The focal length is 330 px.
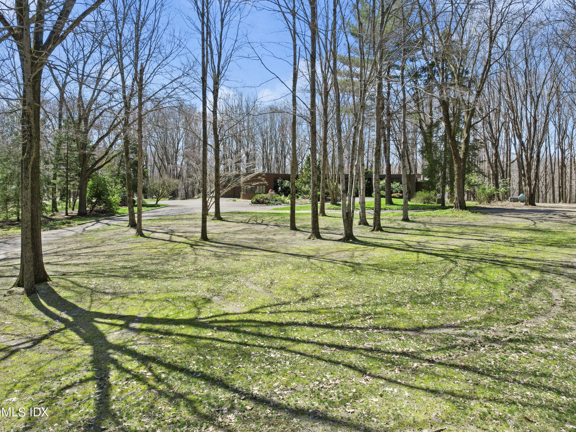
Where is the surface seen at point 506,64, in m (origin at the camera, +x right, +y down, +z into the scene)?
(16.22, -11.29, 24.95)

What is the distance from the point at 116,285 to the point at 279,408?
14.5 feet

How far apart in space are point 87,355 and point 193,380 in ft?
4.41

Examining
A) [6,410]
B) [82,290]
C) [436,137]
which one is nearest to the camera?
[6,410]

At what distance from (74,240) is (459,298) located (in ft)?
36.7

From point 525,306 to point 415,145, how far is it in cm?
2852

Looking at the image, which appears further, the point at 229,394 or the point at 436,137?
the point at 436,137

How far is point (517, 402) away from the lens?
2.59 m

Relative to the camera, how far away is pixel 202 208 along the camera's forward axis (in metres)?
10.0

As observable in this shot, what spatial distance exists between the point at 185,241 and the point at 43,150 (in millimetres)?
13307

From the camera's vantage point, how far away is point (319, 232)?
1176cm

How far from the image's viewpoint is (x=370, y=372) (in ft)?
9.93

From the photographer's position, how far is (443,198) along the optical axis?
73.7 ft

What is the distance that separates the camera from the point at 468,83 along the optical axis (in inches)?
836

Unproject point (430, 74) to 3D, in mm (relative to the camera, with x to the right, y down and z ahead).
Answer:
(6581, -6578, 15410)

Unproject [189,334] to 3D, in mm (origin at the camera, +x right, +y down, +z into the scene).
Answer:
(-1187, 1414, 3841)

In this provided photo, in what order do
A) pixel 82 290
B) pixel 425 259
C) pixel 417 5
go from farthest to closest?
pixel 417 5
pixel 425 259
pixel 82 290

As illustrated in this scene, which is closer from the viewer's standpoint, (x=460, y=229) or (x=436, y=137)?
(x=460, y=229)

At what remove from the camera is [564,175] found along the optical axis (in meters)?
36.3

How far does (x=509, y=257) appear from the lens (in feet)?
24.2

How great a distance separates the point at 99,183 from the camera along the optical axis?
66.0ft

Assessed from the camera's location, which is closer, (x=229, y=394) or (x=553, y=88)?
(x=229, y=394)

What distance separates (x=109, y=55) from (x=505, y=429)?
1668 cm
